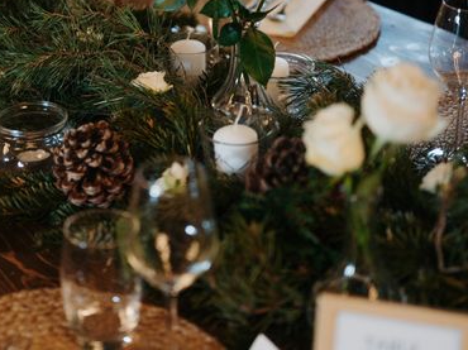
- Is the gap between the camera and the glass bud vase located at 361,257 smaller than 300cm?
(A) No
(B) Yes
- B
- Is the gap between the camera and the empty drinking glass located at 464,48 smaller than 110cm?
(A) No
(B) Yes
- A
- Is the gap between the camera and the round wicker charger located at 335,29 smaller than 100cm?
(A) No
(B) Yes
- A
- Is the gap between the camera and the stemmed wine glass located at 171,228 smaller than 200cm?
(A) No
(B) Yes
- B
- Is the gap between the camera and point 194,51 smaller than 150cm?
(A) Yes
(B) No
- B
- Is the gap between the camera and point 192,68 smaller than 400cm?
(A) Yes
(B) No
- A
